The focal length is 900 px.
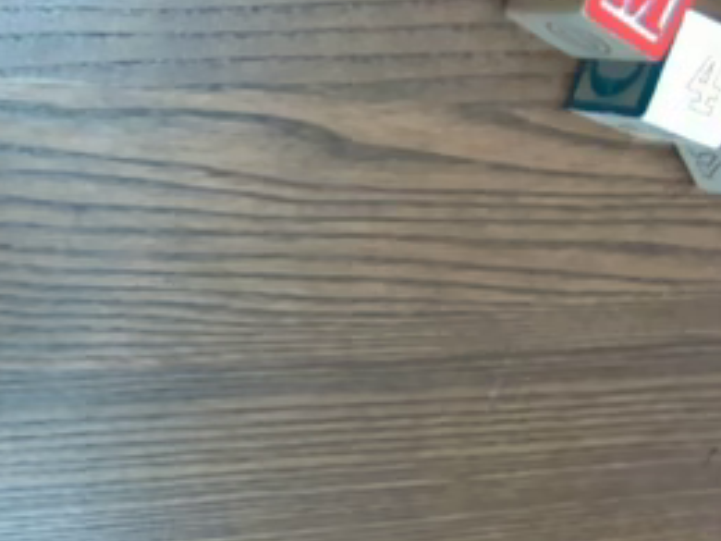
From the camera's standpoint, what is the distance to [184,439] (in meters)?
0.243

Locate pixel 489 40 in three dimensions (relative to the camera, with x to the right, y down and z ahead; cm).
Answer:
(3.3, -6.3, 25.9)

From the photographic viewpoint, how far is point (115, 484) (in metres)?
0.235

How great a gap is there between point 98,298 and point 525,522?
0.565 ft

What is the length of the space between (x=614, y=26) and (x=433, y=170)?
5.7cm

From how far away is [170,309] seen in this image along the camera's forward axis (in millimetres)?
231

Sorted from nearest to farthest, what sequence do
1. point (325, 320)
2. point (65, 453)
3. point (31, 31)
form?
point (31, 31), point (65, 453), point (325, 320)

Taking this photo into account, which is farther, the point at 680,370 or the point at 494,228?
the point at 680,370

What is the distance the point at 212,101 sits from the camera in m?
0.222

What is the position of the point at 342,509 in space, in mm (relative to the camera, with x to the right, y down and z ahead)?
(-6, 73, 276)

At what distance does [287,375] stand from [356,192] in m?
0.054

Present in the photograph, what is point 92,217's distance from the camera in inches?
8.43

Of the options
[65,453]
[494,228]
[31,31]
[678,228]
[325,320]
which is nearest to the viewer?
[31,31]

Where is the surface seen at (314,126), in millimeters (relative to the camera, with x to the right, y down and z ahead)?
(-13, -37, 239)

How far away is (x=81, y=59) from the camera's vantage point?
0.668ft

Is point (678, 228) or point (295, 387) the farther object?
point (678, 228)

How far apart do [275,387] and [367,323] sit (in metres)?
0.032

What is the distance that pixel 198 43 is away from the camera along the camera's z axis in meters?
0.217

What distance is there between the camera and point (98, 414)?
0.228 meters

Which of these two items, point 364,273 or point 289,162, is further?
point 364,273

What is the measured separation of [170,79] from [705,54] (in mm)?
140

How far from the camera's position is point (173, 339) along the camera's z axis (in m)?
0.233

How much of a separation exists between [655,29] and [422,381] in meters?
0.113
